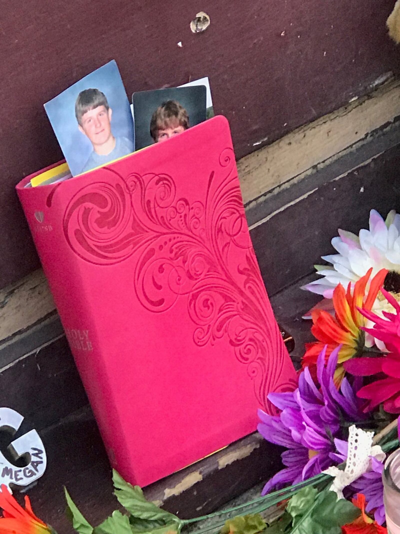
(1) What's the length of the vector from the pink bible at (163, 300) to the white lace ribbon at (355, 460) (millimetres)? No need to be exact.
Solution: 174 mm
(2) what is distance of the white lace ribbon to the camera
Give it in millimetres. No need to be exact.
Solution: 564 mm
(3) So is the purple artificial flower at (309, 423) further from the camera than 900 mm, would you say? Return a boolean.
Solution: False
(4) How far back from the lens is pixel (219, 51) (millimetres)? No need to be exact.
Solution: 683 mm
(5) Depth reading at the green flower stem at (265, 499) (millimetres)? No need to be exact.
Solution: 584 mm
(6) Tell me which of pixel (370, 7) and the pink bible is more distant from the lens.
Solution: Pixel (370, 7)
